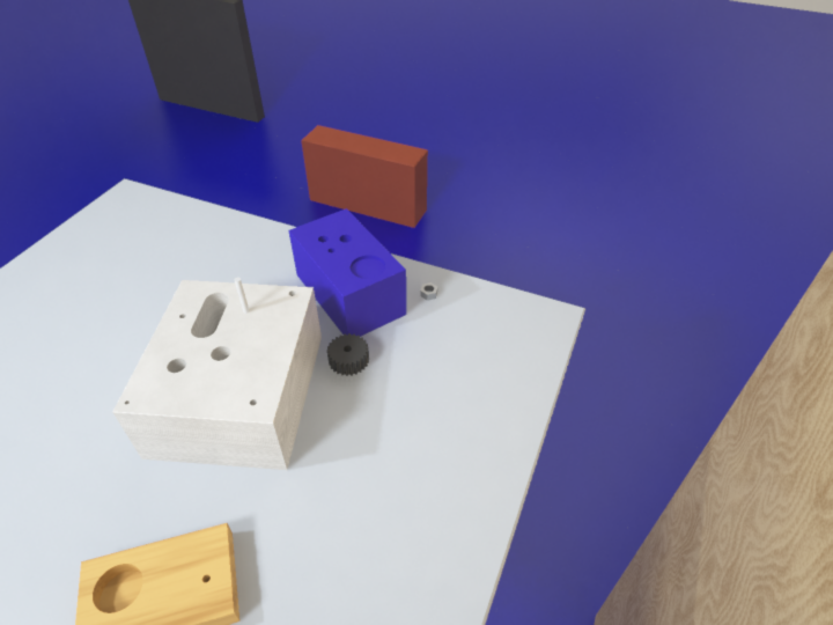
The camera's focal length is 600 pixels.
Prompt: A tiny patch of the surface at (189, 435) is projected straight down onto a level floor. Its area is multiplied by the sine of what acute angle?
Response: 0°

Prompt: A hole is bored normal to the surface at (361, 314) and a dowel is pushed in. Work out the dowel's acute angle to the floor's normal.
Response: 90°

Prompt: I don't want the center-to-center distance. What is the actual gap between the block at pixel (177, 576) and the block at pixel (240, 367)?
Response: 6.4 cm

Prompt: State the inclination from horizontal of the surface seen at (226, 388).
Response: 0°

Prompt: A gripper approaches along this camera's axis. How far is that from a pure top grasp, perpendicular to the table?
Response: 44°

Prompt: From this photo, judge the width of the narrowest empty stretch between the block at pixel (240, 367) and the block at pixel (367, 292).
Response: 2.2 cm

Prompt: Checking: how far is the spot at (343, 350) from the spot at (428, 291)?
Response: 14.8 cm

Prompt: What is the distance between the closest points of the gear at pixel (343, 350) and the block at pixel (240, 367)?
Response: 1.4 cm

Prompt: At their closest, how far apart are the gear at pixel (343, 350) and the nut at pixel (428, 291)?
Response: 10.6 cm

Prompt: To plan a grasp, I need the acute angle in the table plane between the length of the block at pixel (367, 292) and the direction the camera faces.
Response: 34°

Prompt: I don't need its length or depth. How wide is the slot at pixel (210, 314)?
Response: 2.5 cm

